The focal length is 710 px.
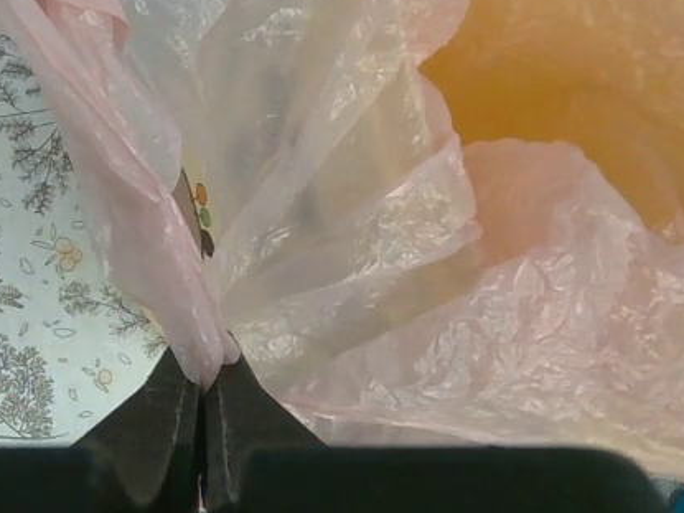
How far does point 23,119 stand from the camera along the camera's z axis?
0.347m

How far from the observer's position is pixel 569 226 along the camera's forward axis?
0.199 meters

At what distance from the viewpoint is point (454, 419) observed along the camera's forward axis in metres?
0.184

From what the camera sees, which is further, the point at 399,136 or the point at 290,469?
the point at 399,136

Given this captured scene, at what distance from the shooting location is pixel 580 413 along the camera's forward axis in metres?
0.200

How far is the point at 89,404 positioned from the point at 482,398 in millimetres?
234

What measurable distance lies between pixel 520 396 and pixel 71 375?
0.240 m

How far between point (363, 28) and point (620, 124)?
0.165 meters

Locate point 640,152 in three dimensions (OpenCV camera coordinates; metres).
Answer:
(0.114, -0.041, 0.300)

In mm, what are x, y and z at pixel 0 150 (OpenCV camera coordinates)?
(-174, -54, 337)

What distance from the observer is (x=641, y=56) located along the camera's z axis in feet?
0.922

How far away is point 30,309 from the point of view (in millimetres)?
337

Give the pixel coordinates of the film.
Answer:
(340, 174)

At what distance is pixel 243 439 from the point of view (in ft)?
0.286

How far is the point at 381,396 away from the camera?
0.176 metres

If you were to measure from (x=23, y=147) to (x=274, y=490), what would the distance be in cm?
35.5

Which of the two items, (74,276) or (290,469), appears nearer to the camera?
(290,469)

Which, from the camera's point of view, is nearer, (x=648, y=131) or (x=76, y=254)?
(x=648, y=131)
